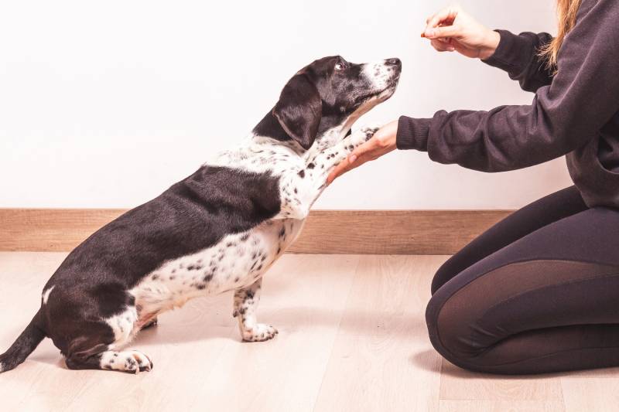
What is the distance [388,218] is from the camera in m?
3.82

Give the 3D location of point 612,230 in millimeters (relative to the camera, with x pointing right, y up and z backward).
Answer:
(859, -70, -2230)

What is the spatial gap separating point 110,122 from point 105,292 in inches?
60.4

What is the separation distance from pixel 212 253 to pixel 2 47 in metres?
2.03

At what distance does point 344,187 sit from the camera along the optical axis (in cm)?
382

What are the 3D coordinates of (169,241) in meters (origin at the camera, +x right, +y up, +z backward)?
(-0.47, -0.12, -2.64)

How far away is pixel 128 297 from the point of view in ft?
8.66

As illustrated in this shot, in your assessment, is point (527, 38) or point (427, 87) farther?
point (427, 87)

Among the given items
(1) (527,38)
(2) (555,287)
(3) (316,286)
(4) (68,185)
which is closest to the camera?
(2) (555,287)

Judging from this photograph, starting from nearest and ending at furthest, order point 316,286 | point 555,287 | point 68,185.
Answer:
point 555,287, point 316,286, point 68,185

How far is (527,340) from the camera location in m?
2.33

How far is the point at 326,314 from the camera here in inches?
120

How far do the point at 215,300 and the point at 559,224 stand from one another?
156cm

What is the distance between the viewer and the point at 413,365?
2.50 meters

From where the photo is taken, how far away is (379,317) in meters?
2.97

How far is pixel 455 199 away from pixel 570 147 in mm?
1570

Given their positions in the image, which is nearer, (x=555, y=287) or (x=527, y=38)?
(x=555, y=287)

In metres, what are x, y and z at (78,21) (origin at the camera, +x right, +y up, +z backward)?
(-1.13, 0.91, -3.85)

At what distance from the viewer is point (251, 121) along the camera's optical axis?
379 centimetres

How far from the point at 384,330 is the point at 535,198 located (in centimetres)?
126

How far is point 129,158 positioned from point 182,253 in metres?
1.46

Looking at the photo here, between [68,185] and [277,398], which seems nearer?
[277,398]

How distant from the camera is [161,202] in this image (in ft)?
8.96
